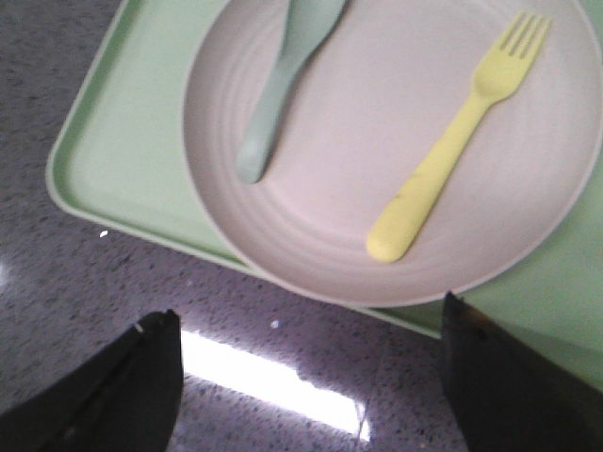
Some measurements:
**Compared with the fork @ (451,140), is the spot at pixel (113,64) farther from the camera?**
yes

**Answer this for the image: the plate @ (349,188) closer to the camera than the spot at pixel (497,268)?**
no

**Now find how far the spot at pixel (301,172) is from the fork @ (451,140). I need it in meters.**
around 0.089m

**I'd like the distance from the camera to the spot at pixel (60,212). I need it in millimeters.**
around 306mm

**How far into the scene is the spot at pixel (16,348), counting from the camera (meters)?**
around 0.289m

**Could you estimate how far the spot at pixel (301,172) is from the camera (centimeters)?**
around 28.2cm

